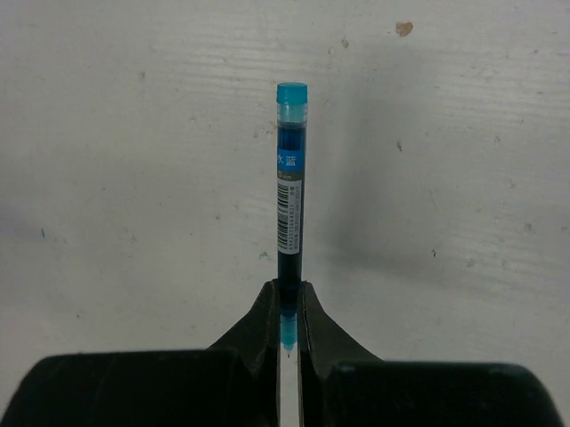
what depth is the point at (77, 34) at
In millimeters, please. Estimated at 177 millimeters.
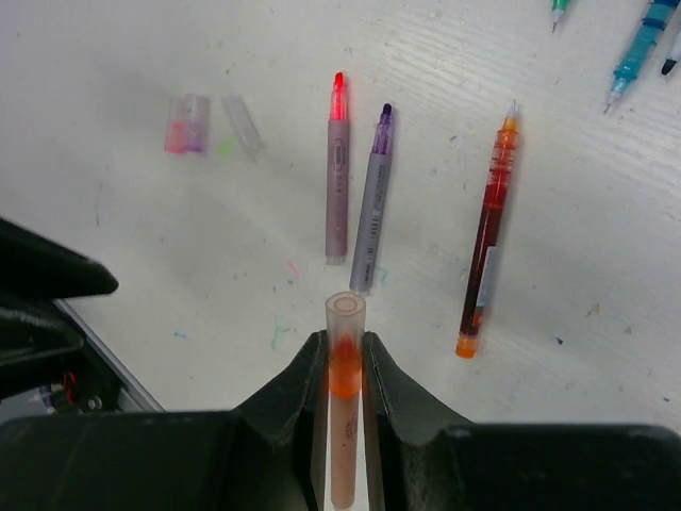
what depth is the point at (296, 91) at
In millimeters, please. Estimated at 247 millimeters.
